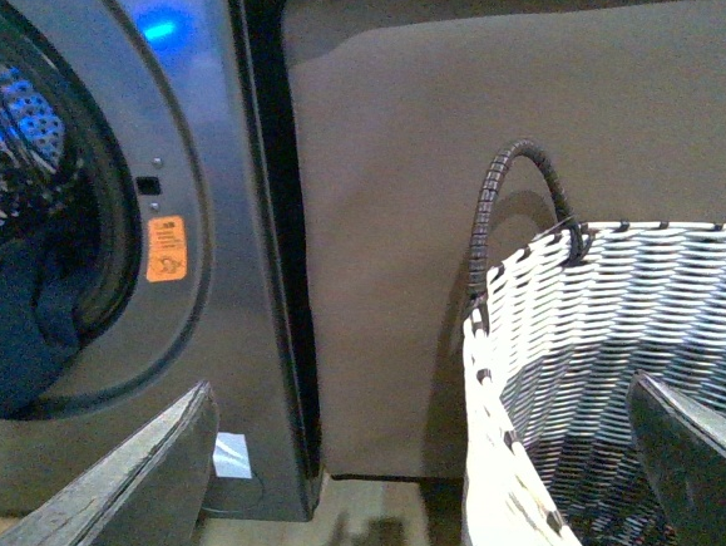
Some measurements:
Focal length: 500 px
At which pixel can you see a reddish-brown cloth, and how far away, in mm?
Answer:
I'd need a view that shows the reddish-brown cloth, and this one doesn't.
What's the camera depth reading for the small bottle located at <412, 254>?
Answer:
This photo doesn't show any small bottle.
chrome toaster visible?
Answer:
no
What's the depth to the basket located at <557, 309>?
Answer:
Looks like 352 mm.
Estimate how far from the lens the spot at <689, 78> is.
Answer:
Depth: 258 mm.
